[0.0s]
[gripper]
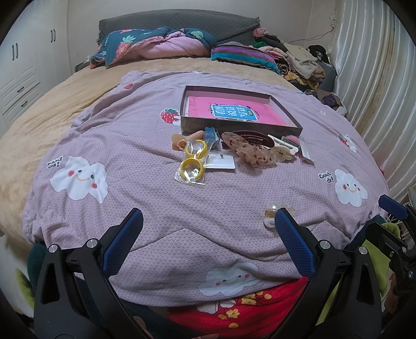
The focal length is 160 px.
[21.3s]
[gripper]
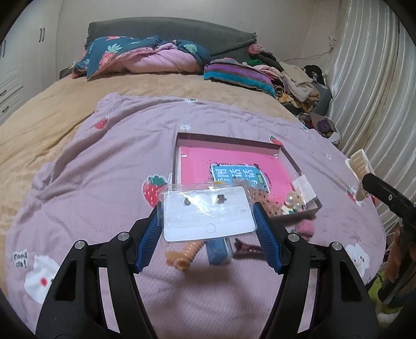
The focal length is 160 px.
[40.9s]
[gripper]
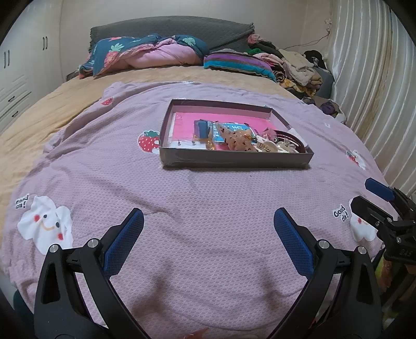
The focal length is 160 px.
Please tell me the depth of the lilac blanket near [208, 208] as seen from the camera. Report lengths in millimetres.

208

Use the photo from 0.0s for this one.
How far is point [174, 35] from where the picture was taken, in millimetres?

1042

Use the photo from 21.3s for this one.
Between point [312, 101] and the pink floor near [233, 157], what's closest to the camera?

pink floor near [233, 157]

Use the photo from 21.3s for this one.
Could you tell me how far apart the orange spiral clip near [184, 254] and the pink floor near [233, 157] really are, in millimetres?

273

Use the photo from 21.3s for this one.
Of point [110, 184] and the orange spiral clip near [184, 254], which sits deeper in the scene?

point [110, 184]

